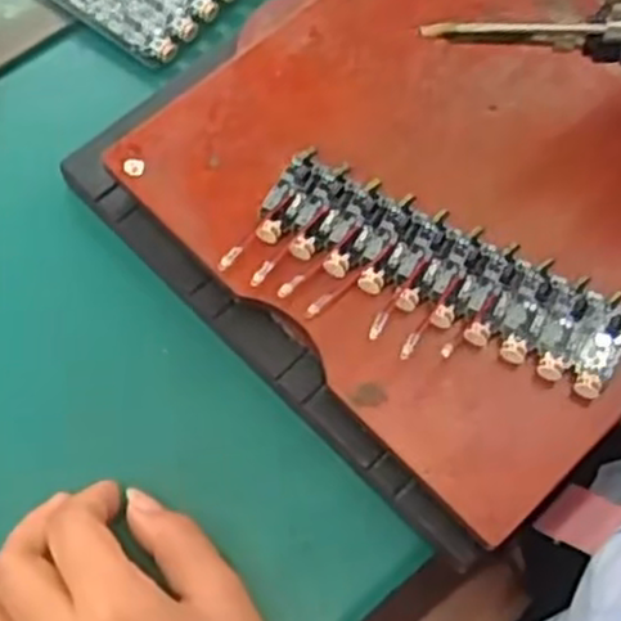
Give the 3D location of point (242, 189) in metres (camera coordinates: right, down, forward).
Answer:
(-0.029, -0.052, 0.419)

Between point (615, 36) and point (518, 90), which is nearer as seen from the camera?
point (615, 36)

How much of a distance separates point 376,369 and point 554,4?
206 mm

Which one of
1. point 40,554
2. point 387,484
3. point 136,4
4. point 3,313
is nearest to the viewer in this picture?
point 40,554

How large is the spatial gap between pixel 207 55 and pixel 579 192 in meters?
0.196

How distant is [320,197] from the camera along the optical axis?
413mm

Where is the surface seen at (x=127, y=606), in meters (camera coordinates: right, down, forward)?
(-0.063, 0.102, 0.337)

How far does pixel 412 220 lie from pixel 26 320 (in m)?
0.174

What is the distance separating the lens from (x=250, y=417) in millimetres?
414

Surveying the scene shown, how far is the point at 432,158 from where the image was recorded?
1.420 ft

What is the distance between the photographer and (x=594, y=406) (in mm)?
385

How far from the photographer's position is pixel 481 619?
51.3cm

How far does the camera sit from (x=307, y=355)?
411 mm

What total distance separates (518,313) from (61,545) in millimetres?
198

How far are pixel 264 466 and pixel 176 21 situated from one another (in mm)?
228

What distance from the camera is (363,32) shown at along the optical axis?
45.5 centimetres

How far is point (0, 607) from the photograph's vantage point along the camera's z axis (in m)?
0.351

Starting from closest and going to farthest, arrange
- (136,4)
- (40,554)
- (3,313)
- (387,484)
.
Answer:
(40,554)
(387,484)
(3,313)
(136,4)

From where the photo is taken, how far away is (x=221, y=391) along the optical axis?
417mm

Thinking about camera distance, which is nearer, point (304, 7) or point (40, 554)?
point (40, 554)

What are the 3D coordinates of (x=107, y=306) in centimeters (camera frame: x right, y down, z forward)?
(-9.0, -0.2, 43.6)

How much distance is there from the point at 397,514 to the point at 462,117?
17.8 centimetres

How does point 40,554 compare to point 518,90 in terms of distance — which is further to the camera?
point 518,90
